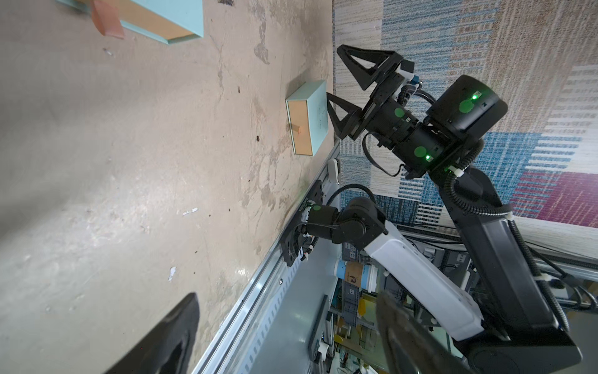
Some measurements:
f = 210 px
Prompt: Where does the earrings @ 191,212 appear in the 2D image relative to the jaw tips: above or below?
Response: Above.

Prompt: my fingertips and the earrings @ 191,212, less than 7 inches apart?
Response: Yes.

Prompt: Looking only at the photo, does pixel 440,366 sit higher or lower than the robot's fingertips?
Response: Lower.

